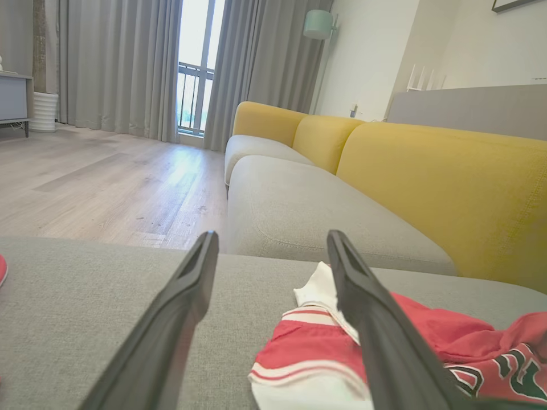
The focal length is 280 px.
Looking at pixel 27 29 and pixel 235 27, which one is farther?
pixel 235 27

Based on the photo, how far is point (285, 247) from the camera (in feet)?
1.959

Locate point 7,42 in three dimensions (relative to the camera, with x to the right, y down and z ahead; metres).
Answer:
(-2.280, -1.399, 2.293)

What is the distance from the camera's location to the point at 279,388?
201 millimetres

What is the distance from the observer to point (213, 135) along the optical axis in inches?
138.04

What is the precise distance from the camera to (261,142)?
221.8cm

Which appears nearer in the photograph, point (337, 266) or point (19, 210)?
point (337, 266)

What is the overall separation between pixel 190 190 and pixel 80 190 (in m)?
0.608

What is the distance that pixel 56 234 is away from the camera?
1018 mm

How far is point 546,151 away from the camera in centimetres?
64.3

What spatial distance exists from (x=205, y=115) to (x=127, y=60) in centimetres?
101.7

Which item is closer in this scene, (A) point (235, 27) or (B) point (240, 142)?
(B) point (240, 142)

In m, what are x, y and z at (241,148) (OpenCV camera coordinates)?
(-0.200, -0.355, 1.785)

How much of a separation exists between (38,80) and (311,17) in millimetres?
2657

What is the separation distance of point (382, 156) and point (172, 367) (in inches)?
51.65

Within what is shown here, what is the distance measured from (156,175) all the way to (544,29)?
225.5 cm

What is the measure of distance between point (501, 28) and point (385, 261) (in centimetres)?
156.3

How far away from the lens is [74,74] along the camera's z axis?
10.074 ft

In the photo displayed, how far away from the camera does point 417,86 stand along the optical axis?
174.7 centimetres

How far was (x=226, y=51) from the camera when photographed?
10.713 feet

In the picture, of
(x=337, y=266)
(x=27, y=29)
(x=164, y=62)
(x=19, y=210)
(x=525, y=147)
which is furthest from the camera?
(x=164, y=62)

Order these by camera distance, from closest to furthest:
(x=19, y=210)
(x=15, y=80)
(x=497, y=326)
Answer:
(x=497, y=326)
(x=19, y=210)
(x=15, y=80)

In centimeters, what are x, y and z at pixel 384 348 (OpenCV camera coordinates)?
(2.5, 3.3, 6.1)
